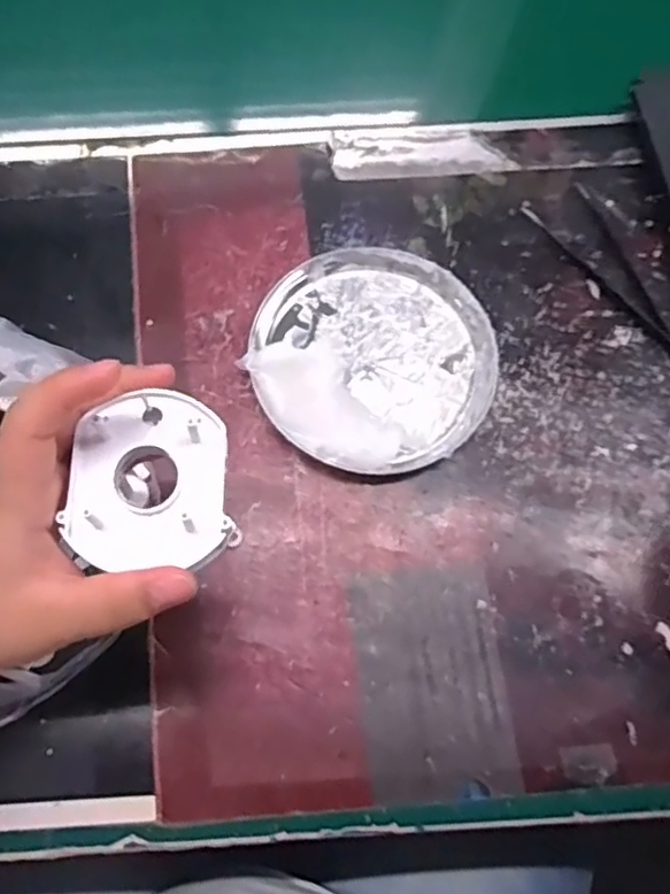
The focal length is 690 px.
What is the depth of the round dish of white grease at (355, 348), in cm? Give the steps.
Opposite edges: (240, 361), (499, 361)
Actual span: about 13.7 cm
Apparent span = 499 - 240 = 259 px
Distance from the camera = focal length * actual span / apparent span = 690 * 13.7 / 259 = 36.5 cm
